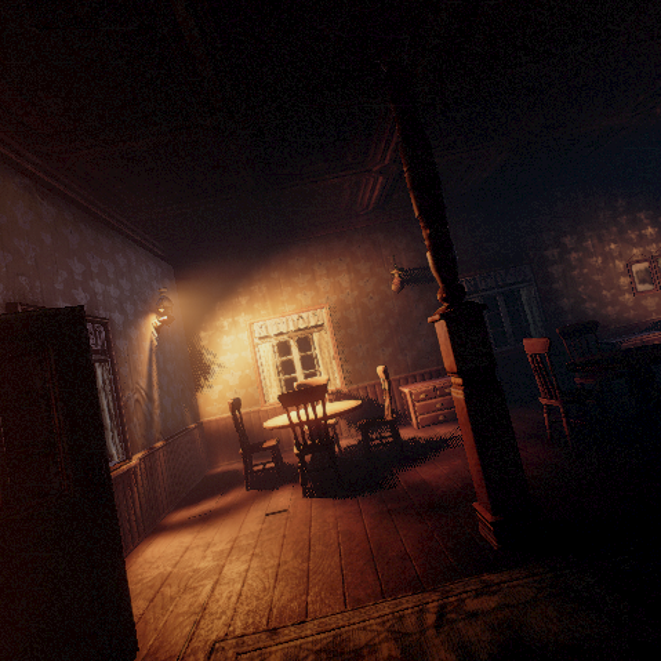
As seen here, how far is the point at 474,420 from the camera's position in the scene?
10.3 feet

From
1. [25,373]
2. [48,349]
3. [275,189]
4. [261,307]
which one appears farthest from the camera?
[261,307]

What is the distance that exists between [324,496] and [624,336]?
663 cm

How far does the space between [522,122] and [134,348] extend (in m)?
5.88

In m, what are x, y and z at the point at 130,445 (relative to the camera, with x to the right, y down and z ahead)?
(-2.21, 1.25, 4.95)

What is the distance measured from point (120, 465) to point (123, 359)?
133cm

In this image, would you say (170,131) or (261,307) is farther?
(261,307)

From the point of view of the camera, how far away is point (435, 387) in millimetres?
7557

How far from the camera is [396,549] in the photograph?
340 centimetres

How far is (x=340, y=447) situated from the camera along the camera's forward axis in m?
6.77

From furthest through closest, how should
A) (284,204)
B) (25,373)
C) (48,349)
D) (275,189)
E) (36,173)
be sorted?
1. (284,204)
2. (275,189)
3. (36,173)
4. (25,373)
5. (48,349)

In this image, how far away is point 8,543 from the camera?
259 centimetres

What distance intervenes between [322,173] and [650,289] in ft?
22.4

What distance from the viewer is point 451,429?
688 centimetres

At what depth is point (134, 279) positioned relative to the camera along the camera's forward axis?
623cm

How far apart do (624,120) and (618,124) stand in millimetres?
118

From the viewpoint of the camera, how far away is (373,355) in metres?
8.23

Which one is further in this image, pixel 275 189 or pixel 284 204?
pixel 284 204

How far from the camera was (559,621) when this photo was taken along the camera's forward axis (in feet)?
7.28

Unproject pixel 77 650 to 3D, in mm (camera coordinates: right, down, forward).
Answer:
(-1477, 1862, 2687)

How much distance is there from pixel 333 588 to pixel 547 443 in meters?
3.26

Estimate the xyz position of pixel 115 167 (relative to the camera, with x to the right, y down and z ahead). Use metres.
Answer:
(-2.30, -1.74, 4.61)

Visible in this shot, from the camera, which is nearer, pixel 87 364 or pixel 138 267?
pixel 87 364
